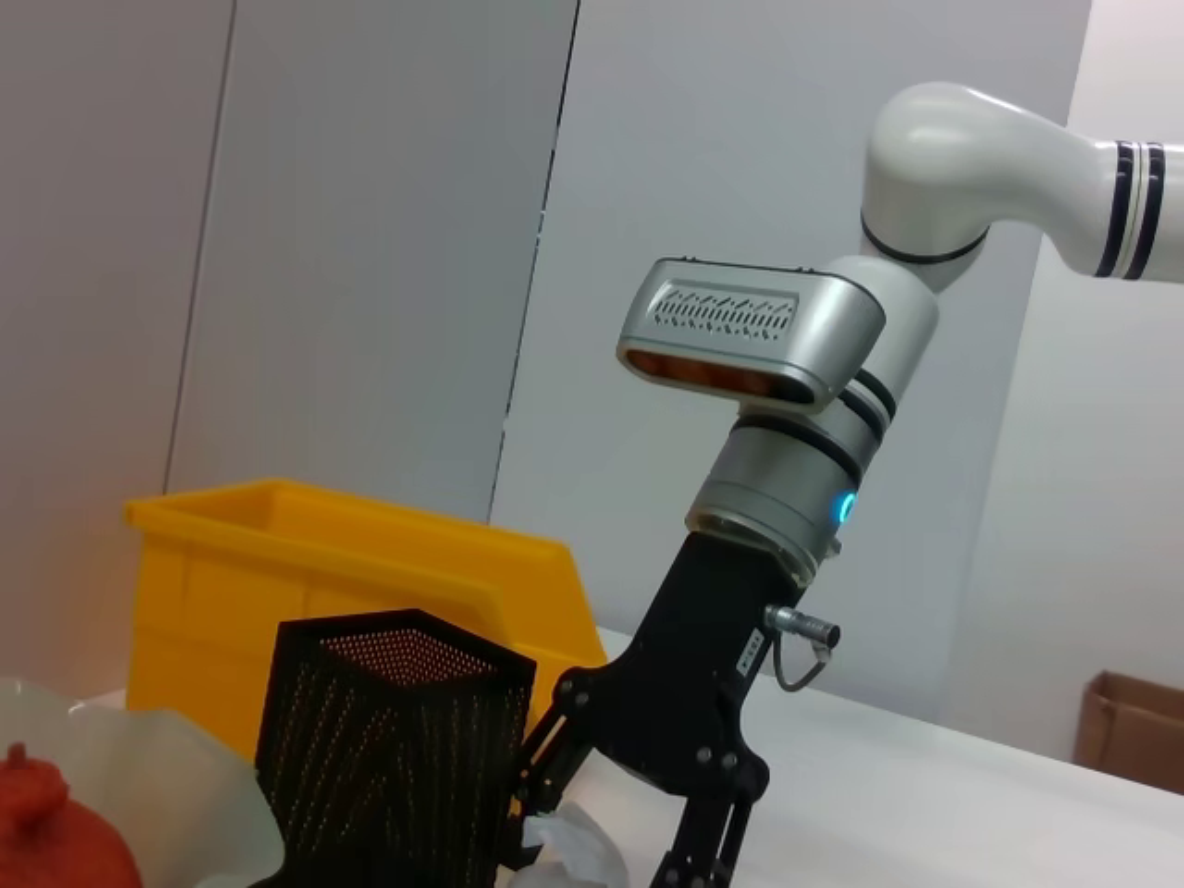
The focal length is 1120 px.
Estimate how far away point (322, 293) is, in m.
0.714
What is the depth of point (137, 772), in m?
0.437
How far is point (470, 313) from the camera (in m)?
0.895
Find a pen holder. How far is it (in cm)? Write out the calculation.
Position in the image: (387, 740)
Edges: (258, 748), (518, 748)
Size in pixels = 518 - 258 = 260 px
True size ≈ 9.6 cm
Depth = focal length * true size / size in pixels = 1120 * 9.6 / 260 = 41.4 cm
